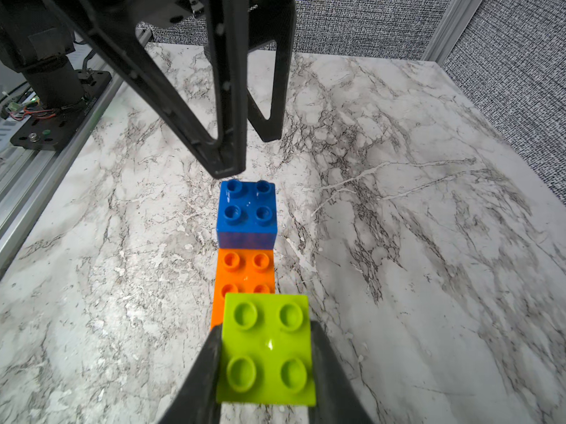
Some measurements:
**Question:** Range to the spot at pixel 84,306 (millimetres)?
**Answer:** Around 215 mm

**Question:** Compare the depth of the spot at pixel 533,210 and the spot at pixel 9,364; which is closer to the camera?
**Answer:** The spot at pixel 9,364

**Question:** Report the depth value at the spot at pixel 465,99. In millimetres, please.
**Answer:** Around 544 mm

